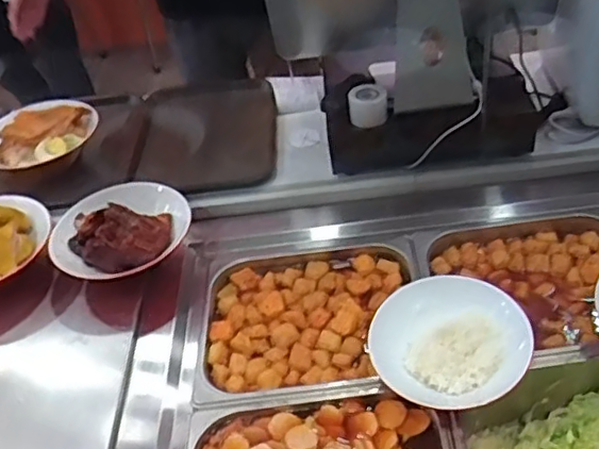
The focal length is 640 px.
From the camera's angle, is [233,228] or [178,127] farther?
[178,127]

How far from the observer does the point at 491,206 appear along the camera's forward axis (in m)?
1.029

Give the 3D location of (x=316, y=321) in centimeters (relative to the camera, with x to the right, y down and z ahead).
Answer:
(2.5, 14.0, 92.7)

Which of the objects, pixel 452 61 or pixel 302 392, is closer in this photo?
pixel 302 392

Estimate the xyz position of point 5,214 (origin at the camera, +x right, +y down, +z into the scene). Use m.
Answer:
(-0.433, -0.014, 1.022)

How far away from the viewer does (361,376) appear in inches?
32.83

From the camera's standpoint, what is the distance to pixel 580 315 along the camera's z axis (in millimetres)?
875

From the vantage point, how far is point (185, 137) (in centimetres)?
118.0

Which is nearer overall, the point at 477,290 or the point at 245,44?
the point at 477,290

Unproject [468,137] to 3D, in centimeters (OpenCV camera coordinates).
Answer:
(29.0, -15.0, 108.7)

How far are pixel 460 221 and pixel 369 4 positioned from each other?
0.410m

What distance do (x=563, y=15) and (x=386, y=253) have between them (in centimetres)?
63.2

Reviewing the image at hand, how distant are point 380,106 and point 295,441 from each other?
51.0 centimetres

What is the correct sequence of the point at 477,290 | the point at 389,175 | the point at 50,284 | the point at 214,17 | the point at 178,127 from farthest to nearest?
the point at 214,17 > the point at 178,127 > the point at 389,175 > the point at 50,284 > the point at 477,290

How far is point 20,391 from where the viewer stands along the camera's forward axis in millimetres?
2209

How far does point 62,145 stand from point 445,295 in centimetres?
68.0

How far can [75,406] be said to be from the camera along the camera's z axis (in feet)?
7.615

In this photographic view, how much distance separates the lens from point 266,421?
2.678ft

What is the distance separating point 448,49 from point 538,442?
66.8cm

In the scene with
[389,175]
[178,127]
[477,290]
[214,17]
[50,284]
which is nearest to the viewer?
[477,290]

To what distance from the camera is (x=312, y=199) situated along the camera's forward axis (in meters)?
1.068

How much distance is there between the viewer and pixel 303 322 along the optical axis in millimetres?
932

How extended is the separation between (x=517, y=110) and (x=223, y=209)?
0.538 m
